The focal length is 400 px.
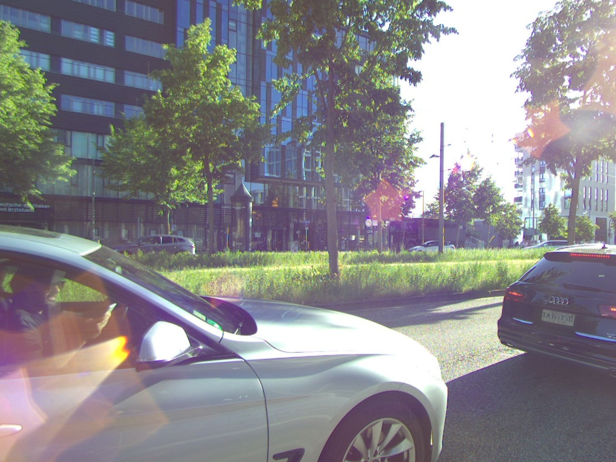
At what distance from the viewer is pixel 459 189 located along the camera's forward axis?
43.3 meters

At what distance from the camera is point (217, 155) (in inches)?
766

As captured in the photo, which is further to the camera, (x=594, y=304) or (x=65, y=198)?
(x=65, y=198)

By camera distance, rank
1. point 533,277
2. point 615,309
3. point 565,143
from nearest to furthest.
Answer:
point 615,309 < point 533,277 < point 565,143

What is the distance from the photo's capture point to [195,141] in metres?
20.6

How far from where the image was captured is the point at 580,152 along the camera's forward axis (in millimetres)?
14876

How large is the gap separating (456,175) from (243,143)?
3109 cm

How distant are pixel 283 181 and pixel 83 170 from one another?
21601mm

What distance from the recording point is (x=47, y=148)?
24.8 m

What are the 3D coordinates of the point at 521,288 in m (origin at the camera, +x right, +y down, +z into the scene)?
(2.48, 0.64, 4.56)

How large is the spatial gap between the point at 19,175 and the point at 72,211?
14.2m

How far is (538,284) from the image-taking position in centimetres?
422

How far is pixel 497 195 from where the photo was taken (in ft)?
91.3

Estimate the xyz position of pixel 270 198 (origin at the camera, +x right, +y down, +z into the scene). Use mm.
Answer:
(-5380, -4453, 58442)

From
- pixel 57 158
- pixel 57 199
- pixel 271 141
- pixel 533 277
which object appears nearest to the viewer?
pixel 533 277

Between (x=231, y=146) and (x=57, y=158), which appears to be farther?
(x=57, y=158)

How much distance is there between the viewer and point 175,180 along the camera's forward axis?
1045 inches

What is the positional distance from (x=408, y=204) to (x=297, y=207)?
15293 millimetres

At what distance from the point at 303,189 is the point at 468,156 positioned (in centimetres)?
2219

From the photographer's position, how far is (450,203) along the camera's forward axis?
42.9m

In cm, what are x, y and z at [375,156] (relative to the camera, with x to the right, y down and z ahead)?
(364, -388, 2165)

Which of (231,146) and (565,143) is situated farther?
(231,146)

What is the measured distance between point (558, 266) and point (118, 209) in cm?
4202
